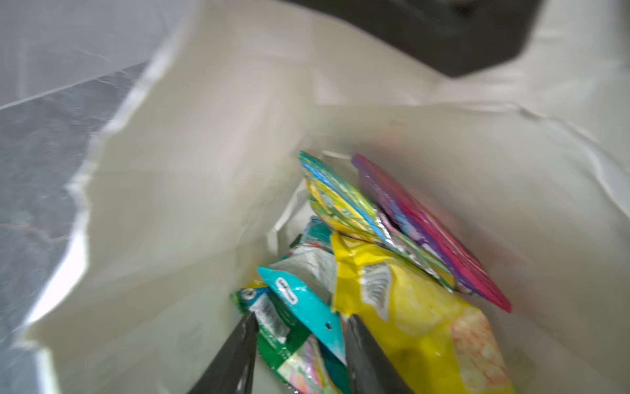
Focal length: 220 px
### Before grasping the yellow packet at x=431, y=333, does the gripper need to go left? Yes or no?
no

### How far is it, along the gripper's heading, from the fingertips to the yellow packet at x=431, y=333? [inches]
I'd say 0.4 inches.

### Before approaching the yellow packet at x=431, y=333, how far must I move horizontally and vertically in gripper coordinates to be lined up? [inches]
It's 2.6 inches right and 0.8 inches down.

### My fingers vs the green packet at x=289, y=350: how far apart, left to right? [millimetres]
About 11 millimetres left.

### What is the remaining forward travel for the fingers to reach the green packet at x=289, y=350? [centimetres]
Roughly 3.6 centimetres ahead of the tips.

